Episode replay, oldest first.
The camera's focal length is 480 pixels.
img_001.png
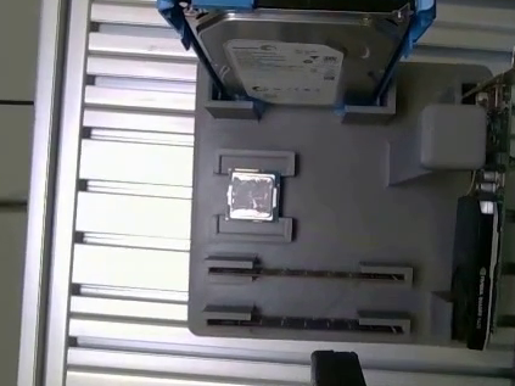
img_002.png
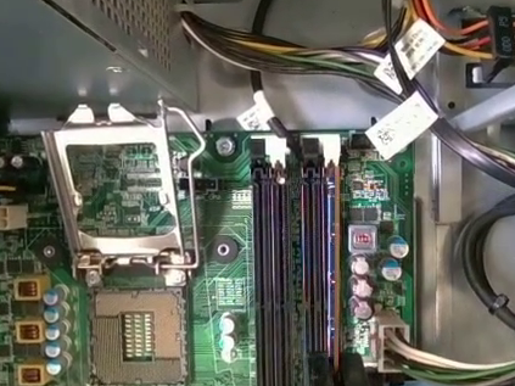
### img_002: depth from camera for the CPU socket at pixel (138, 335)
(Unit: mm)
207 millimeters

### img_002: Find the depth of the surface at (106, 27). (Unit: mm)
120 millimeters

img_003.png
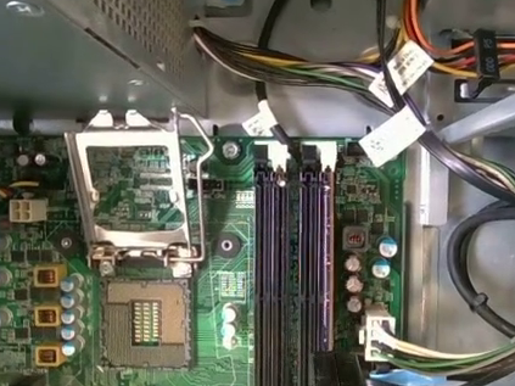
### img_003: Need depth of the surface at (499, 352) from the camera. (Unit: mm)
159 millimeters

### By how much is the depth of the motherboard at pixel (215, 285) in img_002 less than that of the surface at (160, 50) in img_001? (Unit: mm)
166 millimeters

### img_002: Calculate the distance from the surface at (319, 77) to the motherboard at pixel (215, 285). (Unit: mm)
100 millimeters

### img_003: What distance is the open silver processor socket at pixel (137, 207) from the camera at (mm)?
227 millimeters

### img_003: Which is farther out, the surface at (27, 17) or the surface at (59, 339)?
The surface at (59, 339)

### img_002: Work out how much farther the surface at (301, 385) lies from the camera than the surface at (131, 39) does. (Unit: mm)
60 millimeters

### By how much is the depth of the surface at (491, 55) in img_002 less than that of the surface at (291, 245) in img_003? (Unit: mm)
44 millimeters

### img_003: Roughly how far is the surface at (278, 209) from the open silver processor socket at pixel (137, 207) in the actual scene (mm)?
66 millimeters

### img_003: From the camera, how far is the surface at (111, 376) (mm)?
228 millimeters

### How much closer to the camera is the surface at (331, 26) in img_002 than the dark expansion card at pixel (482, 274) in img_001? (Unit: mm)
57 millimeters

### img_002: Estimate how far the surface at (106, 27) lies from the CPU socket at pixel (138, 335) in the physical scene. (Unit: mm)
134 millimeters

